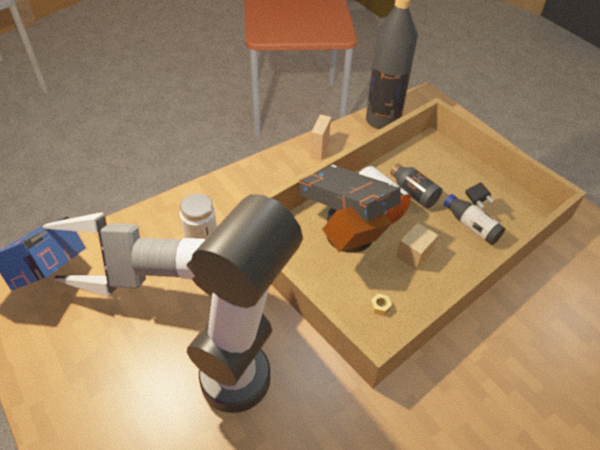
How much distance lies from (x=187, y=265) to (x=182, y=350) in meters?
0.16

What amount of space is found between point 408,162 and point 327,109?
145.6 cm

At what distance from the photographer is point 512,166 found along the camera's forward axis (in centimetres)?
121.6

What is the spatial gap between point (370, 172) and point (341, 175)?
82 millimetres

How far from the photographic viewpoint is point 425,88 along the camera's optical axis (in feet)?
4.79

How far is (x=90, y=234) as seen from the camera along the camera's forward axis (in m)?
1.11

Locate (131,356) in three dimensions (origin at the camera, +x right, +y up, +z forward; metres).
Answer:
(-0.278, -0.218, 0.941)

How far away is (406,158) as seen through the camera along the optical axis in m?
1.27

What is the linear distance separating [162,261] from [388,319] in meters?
0.40

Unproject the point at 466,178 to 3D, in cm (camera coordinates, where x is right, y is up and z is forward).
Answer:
(37.1, 10.5, 123.7)

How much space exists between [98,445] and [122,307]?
0.24 m

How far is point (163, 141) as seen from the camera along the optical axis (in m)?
2.48

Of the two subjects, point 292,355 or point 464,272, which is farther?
point 464,272

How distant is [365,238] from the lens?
1004 millimetres

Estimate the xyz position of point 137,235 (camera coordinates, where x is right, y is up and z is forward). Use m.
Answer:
(-0.266, -0.017, 0.928)

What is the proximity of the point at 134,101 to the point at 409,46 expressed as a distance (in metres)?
1.80

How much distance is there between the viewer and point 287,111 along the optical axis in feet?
8.67

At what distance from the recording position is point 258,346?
810 millimetres

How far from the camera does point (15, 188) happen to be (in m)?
2.27
